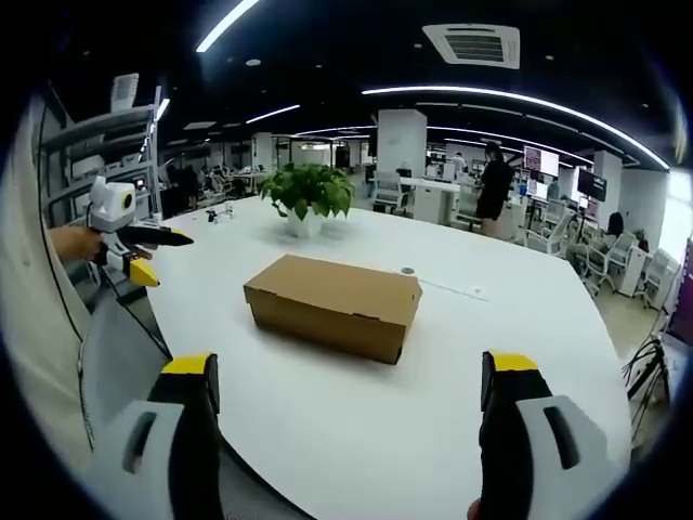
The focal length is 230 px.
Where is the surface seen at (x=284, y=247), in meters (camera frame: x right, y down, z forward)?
(-0.225, -0.030, 0.800)

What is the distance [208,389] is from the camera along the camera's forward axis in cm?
7.0

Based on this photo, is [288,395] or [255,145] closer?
[288,395]

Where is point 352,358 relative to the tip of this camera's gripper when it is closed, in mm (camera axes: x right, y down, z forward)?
(-2, 117, 231)

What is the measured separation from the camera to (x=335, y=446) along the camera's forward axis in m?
0.210

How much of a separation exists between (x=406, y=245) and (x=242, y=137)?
258.63 inches

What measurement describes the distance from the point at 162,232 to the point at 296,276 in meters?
0.266

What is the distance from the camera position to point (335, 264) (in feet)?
1.550

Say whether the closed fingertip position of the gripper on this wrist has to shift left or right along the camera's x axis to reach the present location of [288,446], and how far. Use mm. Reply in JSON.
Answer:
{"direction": "left", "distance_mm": 84}

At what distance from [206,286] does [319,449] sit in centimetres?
51.4

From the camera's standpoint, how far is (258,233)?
0.952 meters

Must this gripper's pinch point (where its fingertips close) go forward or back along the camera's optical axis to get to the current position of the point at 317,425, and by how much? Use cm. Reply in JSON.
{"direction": "forward", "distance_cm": 11.2}

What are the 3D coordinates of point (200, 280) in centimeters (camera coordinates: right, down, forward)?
(-42.9, 7.1, 57.0)

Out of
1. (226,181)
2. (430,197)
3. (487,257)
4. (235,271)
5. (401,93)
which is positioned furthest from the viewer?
(226,181)

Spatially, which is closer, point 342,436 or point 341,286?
point 342,436

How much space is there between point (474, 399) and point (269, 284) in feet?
1.322

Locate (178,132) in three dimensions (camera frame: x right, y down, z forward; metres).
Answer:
(-4.815, -3.516, 4.458)

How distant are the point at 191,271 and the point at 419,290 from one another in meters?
0.672

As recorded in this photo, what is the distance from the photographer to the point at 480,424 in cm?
21.5

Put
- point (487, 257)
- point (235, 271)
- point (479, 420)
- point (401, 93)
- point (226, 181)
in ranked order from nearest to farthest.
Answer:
point (479, 420)
point (235, 271)
point (487, 257)
point (401, 93)
point (226, 181)

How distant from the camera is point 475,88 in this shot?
8.667ft

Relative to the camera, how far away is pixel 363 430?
0.765 feet

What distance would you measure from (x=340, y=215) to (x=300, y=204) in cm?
51.0

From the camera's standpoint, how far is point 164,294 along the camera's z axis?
0.485 m

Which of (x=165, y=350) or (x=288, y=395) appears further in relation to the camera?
(x=165, y=350)

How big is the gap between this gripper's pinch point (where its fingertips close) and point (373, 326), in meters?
0.204

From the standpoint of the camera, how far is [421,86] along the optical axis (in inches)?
121.06
